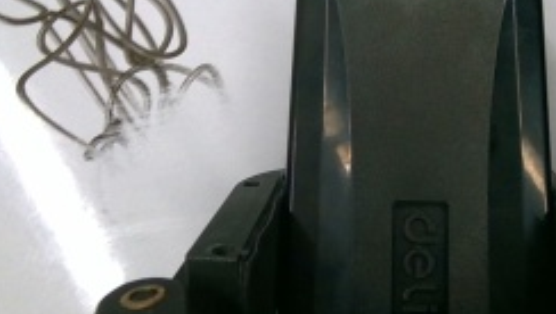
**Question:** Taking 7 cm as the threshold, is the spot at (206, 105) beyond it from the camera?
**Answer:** yes

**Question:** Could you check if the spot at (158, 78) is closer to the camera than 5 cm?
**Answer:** no

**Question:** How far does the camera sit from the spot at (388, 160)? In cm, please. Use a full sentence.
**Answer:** From the viewpoint of this photo, the spot at (388, 160) is 7.9 cm away.

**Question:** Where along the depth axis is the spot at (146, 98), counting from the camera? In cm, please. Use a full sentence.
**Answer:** The estimated depth of the spot at (146, 98) from the camera is 12.6 cm.

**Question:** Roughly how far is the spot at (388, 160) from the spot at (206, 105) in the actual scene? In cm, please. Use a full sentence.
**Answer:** The distance from the spot at (388, 160) to the spot at (206, 105) is 5.9 cm.

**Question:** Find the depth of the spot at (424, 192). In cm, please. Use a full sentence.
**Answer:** The camera sees the spot at (424, 192) at a depth of 7.6 cm.

